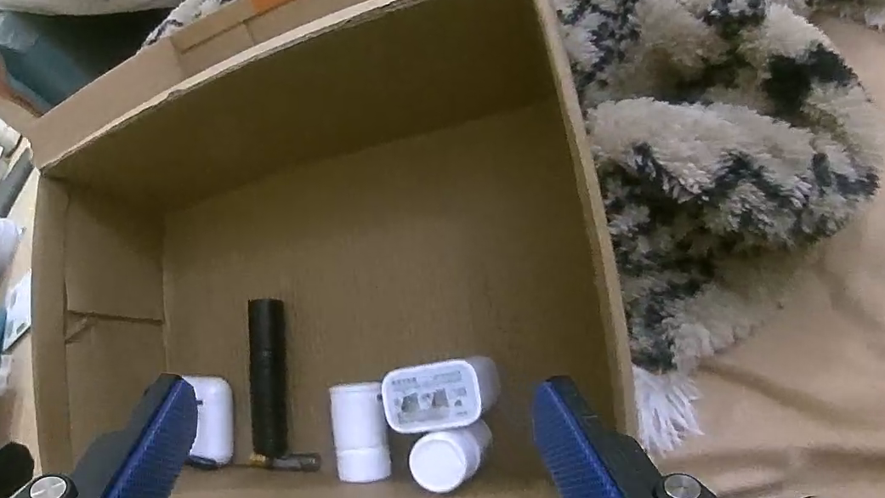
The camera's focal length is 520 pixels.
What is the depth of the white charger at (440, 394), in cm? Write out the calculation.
Physical span ≈ 2.8 cm
Endpoints: (436, 362), (446, 429)
Apparent span = √((446 - 436)² + (429 - 362)²) = 68 px
Depth = focal length · physical span / apparent span = 520 · 2.8 / 68 = 21.4 cm
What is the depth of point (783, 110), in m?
0.164
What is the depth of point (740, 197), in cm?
16.4
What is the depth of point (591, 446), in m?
0.085
